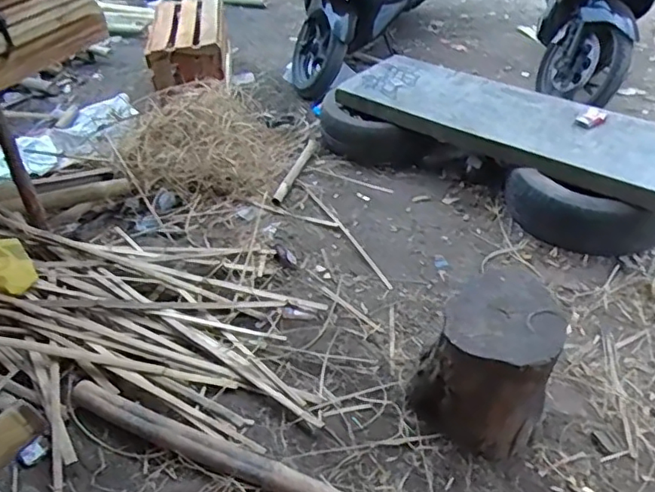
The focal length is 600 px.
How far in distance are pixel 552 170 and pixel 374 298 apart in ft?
2.495

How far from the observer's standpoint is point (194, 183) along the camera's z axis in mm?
2294

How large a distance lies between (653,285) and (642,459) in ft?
2.105

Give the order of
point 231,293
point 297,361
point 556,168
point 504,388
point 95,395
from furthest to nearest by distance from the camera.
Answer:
point 556,168
point 231,293
point 297,361
point 95,395
point 504,388

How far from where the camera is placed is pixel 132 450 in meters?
1.376

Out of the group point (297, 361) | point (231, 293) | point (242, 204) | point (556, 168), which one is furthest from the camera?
point (242, 204)

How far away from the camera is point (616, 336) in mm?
1737

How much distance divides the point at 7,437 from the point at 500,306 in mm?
986

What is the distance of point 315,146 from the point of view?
2.582 meters

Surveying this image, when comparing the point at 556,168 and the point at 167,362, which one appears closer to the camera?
the point at 167,362

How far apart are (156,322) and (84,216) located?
683 mm

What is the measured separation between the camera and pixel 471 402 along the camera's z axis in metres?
1.327

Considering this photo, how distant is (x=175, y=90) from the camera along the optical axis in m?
2.592

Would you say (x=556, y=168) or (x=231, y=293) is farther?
(x=556, y=168)

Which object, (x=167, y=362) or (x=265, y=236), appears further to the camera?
(x=265, y=236)

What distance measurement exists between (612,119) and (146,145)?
5.672ft

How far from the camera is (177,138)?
241.7 centimetres

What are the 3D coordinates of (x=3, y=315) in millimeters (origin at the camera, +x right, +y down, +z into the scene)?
(-841, 179, 1555)

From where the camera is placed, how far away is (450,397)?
137.6 cm

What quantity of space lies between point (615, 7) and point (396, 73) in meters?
0.902

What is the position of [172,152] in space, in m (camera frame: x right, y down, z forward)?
(-0.594, -0.358, 2.305)

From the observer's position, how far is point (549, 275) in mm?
1947

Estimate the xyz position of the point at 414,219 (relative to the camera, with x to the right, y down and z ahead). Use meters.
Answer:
(0.327, -0.097, 2.242)
